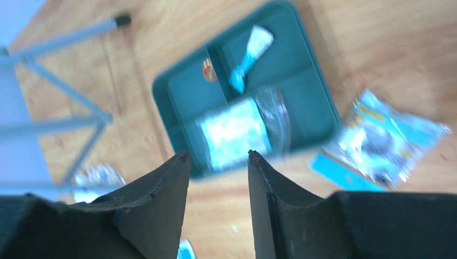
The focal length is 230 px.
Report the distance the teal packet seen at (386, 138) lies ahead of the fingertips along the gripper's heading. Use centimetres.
4.6 cm

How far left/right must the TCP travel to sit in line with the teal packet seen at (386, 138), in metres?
right 0.153 m

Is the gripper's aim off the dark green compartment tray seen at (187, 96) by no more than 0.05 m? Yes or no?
no

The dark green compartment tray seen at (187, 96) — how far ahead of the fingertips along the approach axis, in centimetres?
16.4 cm

